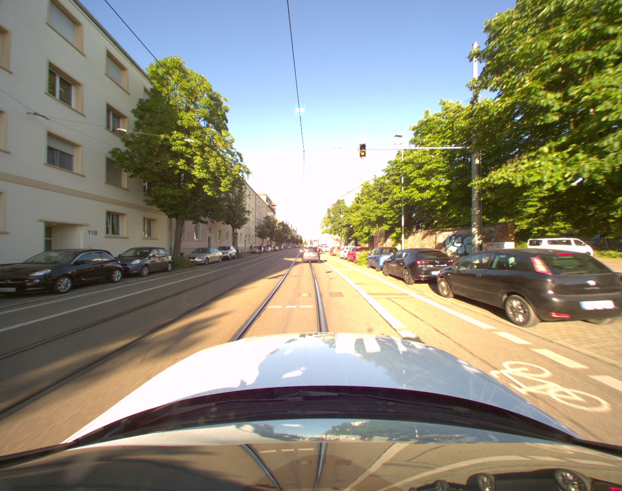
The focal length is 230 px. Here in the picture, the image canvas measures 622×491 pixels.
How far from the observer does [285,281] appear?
33.1 ft

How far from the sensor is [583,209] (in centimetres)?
935

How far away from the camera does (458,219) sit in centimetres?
1357

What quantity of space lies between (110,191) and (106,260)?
674 cm

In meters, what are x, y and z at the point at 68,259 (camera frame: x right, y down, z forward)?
(-9.84, 0.60, 9.29)

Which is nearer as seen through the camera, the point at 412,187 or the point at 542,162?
the point at 542,162

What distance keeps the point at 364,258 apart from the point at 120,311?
15.2 m

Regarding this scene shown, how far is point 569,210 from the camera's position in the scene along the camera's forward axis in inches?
381

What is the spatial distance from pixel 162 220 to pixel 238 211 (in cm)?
1209

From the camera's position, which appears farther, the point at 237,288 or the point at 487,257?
the point at 237,288

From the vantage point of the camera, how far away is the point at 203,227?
89.6 feet

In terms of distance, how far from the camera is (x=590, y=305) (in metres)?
4.03

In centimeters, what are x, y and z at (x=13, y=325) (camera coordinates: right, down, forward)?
(-593, 159, 457)

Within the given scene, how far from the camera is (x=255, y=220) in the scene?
184 feet

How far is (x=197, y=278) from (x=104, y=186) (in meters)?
8.90

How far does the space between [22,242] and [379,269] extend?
54.9 ft

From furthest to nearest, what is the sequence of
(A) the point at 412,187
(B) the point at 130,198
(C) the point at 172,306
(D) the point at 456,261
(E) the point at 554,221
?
(B) the point at 130,198
(A) the point at 412,187
(E) the point at 554,221
(D) the point at 456,261
(C) the point at 172,306

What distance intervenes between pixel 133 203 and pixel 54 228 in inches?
176

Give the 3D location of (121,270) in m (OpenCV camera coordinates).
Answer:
(-8.70, 1.16, 10.44)

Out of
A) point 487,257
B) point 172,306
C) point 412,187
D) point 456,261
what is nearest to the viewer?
point 487,257

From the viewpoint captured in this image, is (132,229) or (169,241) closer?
(132,229)

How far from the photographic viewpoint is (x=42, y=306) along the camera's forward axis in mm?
6111

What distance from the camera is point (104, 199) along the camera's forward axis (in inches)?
536
